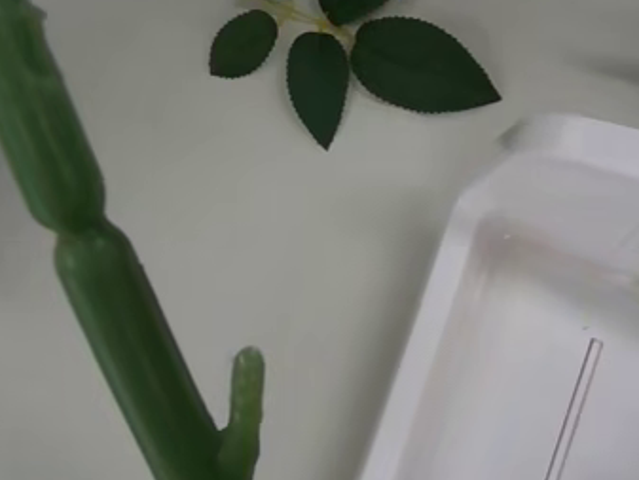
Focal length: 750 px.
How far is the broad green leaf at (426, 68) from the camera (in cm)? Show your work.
Real size ≈ 7.2 cm
Edges: (355, 45), (496, 92)
Size in the image = sqrt((496 - 355)^2 + (92 - 45)^2) = 149 px
Depth = focal length * real size / size in the image = 750 * 7.2 / 149 = 36.2 cm
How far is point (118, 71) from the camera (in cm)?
42.5
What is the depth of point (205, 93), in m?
0.40
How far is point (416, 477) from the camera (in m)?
0.32
